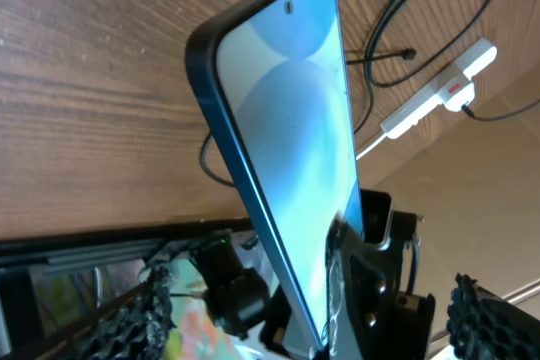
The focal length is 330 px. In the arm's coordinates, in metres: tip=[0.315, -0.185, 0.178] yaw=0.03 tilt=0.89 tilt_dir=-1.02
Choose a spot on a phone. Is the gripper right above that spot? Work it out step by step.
Phone: at (266, 58)
Where the gripper would land: (277, 235)
Offset right in the image ≈ 0.019 m, after correcting for the viewing angle (in raw pixels, the point is left of the landing spot)
Offset up in the image ≈ 0.035 m
Image right, in the arm's axes = (cos(yaw), sin(yaw)) = (cos(0.03), sin(0.03)) = (1.000, 0.030)
Image up, in the arm's axes = (-sin(yaw), cos(yaw)) = (-0.030, 1.000)
Move = offset right × image right + offset up × image up = 0.019 × (1.000, 0.030) + 0.035 × (-0.030, 1.000) = (0.018, 0.036) m
Target = tip + move = (0.315, -0.185) + (0.018, 0.036) = (0.333, -0.149) m
Length of the move = √(0.018² + 0.036²) = 0.040 m
Lined up (within 0.02 m)? 0.040 ≥ 0.02, so no
